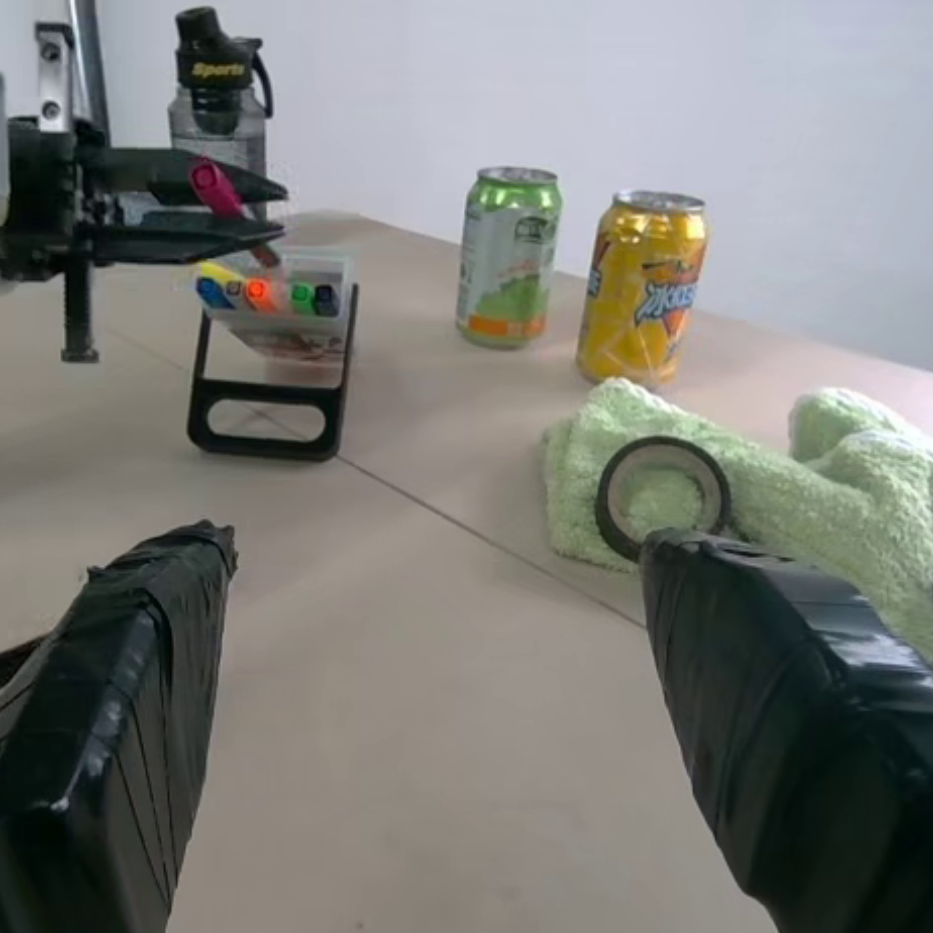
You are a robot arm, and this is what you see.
Operator: Hey, the place where the pen holder located at column 293, row 312 is: how would the green can located at column 513, row 202 have to move to get there, in the camera's left/right, up/down and forward/back?
A: left 0.126 m, down 0.093 m, back 0.117 m
B: right 0.126 m, up 0.093 m, back 0.117 m
C: left 0.126 m, up 0.093 m, back 0.117 m
D: right 0.126 m, down 0.093 m, back 0.117 m
Robot: A
Operator: From what you can see, is the green can located at column 513, row 202 narrow enough to fit between fingers opened to 0.03 m?
A: Yes
B: No
Robot: B
